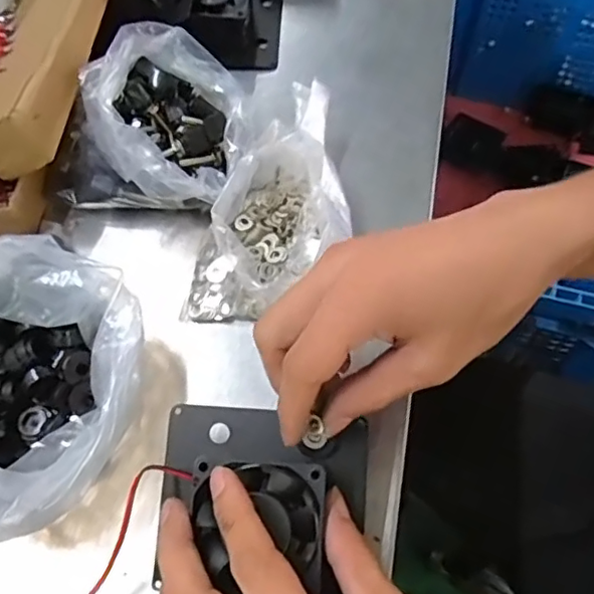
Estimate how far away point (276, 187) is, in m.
0.337
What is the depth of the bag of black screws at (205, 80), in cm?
37.1
